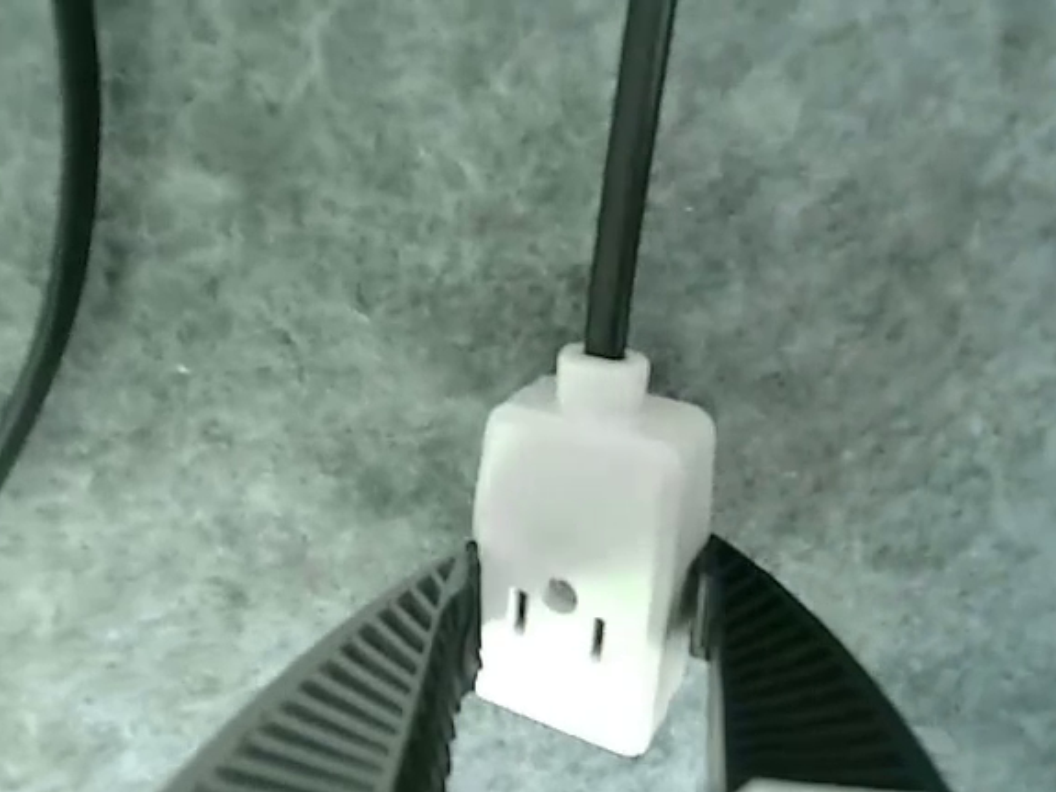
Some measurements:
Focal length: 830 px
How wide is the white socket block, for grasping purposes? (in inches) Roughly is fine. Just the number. 1
